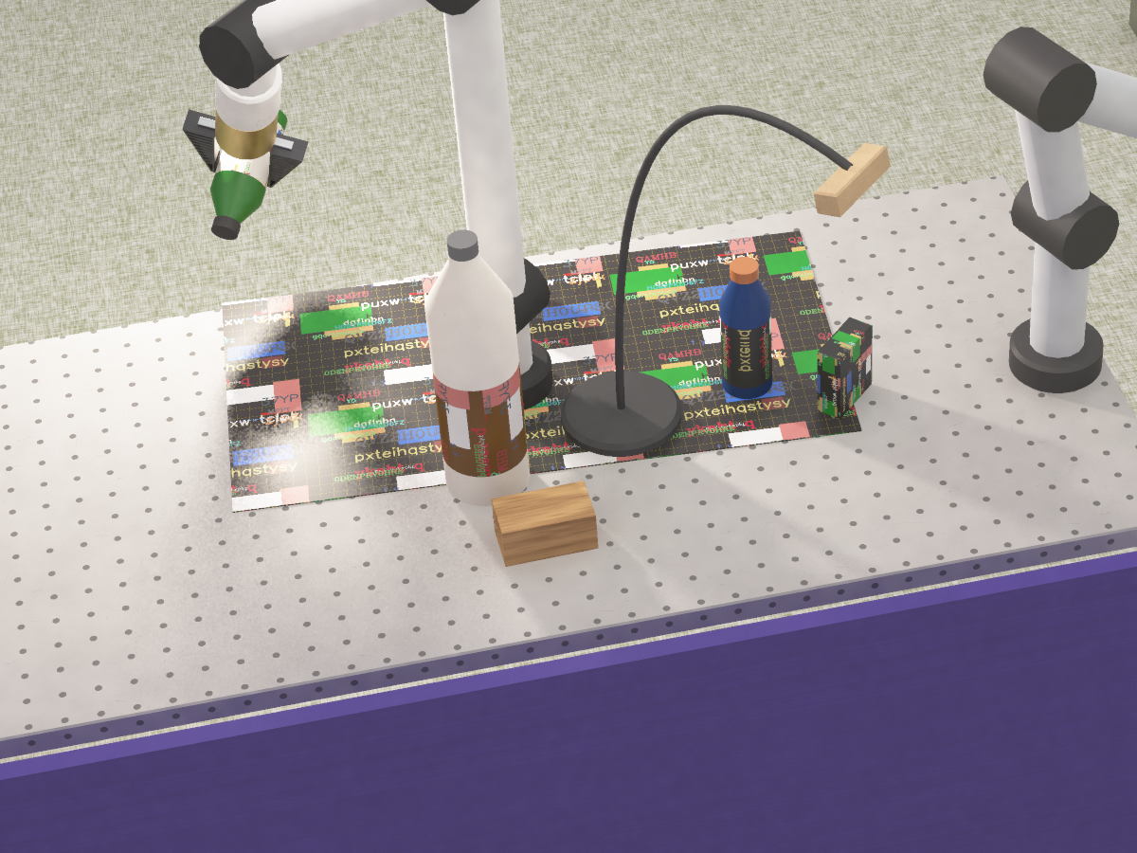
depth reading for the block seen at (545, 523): 2.83 metres
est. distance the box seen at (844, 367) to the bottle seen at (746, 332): 0.11 metres
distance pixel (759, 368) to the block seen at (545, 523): 0.32 metres
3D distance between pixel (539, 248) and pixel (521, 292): 1.36 metres
